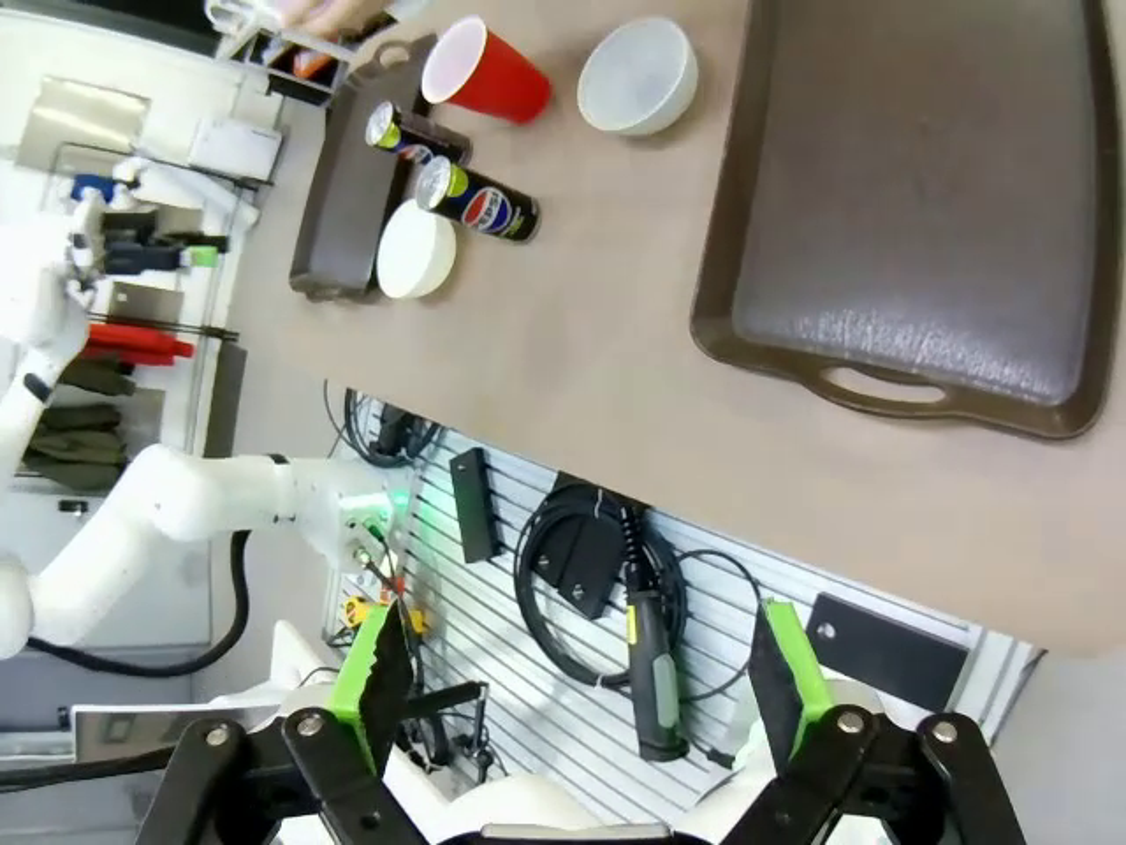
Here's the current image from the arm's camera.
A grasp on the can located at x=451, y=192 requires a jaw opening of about 4.5 cm.
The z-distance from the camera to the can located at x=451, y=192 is 51.6 cm.
